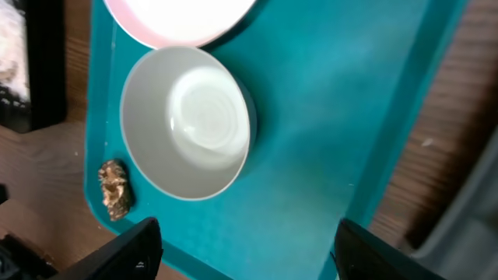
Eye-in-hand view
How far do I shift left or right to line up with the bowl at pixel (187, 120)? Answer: It's 58 mm left.
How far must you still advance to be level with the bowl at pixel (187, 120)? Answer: 153 mm more.
